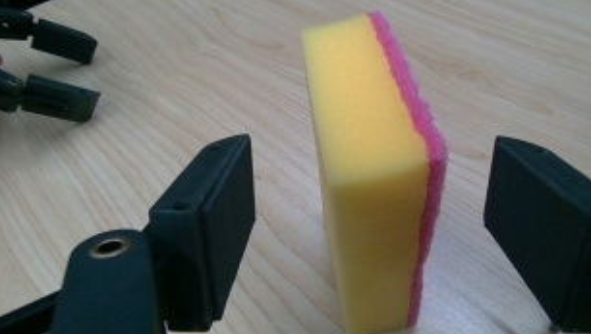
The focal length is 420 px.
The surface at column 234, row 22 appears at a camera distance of 35.9 centimeters.
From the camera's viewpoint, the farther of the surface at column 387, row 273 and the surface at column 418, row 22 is the surface at column 418, row 22.
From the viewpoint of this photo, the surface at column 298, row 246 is 20.9 centimeters away.
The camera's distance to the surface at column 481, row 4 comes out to 32.7 centimeters.
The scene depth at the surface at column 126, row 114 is 29.8 centimeters.
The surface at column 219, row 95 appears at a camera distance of 29.6 centimeters.
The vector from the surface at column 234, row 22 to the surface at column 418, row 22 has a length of 15.4 centimeters.
